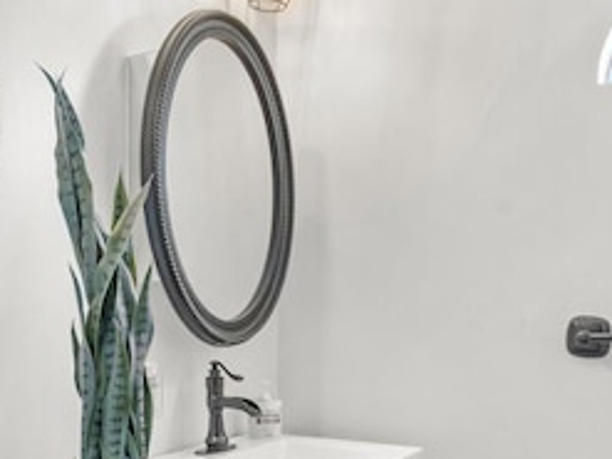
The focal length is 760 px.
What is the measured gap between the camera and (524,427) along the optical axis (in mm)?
2081

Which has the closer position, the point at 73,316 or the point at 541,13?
the point at 73,316

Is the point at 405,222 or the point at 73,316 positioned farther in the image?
the point at 405,222

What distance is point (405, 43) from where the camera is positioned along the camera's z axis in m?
2.37

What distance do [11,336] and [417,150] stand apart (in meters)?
1.34

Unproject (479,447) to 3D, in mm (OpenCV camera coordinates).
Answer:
(470, 608, 2118)

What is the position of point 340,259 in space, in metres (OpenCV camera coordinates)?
(0.10, 0.10, 2.36)

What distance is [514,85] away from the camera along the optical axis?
222 centimetres

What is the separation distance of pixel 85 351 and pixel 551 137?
1.43 meters

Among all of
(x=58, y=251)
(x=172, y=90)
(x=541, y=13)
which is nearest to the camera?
(x=58, y=251)

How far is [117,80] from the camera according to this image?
1.81m

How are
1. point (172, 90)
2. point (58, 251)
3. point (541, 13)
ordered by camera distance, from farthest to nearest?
point (541, 13) → point (172, 90) → point (58, 251)

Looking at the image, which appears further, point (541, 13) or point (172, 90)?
point (541, 13)

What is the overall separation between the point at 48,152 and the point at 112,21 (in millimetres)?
442

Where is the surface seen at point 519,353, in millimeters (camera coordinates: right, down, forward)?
(561, 342, 2112)

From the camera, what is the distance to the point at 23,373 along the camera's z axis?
56.1 inches

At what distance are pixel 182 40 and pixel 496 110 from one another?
89cm

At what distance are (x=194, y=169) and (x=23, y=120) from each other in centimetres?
58

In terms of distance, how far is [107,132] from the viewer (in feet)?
5.79

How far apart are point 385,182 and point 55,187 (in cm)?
109

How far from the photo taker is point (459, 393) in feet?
7.09

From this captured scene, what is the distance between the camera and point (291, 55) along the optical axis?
2538mm

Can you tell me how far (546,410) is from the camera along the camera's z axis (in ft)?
6.78
